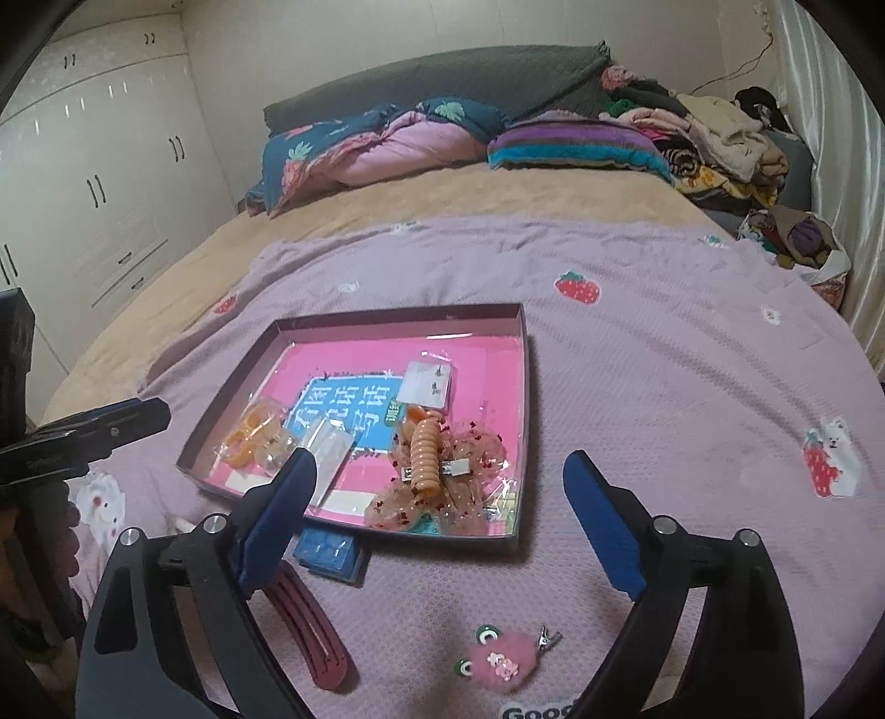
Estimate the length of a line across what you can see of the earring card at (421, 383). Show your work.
Actual span ~ 4.3 cm
Edge pixels: (402, 381), (450, 387)
Span in pixels = sqrt((450 - 402)**2 + (387 - 381)**2) = 48 px
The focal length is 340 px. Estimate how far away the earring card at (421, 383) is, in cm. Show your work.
Depth = focal length * actual span / span in pixels = 340 * 4.3 / 48 = 30.5 cm
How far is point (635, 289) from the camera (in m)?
0.359
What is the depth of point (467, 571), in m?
0.182
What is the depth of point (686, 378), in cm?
24.8
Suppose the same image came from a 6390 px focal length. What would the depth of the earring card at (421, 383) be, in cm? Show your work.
Depth = focal length * actual span / span in pixels = 6390 * 4.3 / 48 = 572.4 cm
